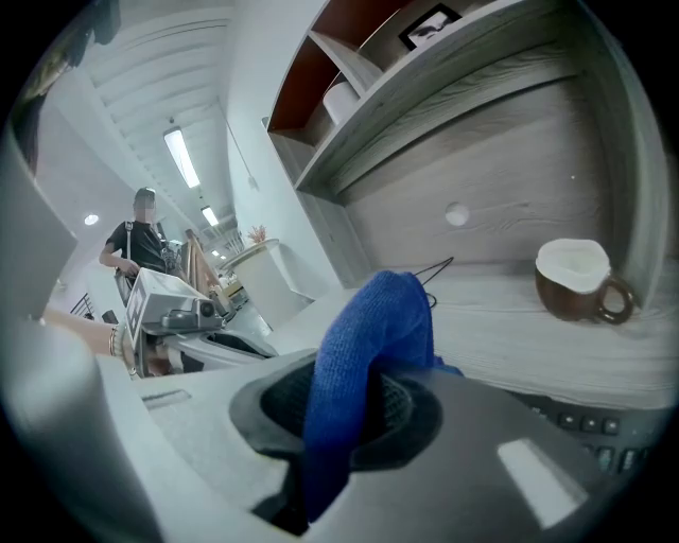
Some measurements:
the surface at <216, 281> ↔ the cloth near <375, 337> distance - 397 centimeters
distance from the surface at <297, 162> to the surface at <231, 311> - 337 centimeters
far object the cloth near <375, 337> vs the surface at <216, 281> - the surface at <216, 281>
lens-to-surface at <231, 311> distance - 281 centimeters
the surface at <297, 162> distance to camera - 42 centimeters
